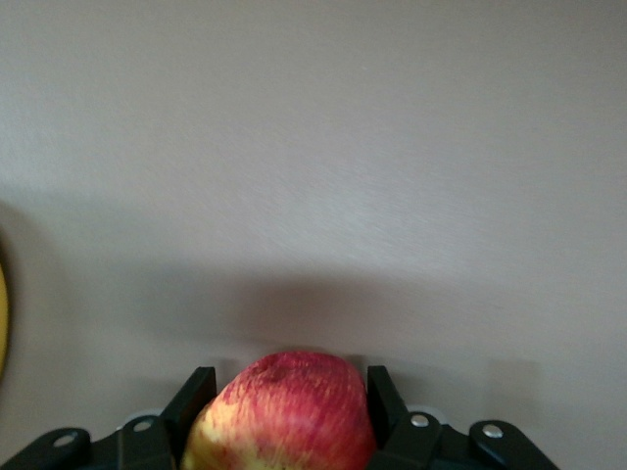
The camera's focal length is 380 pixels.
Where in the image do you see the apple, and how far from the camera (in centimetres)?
(289, 415), 11.4 cm
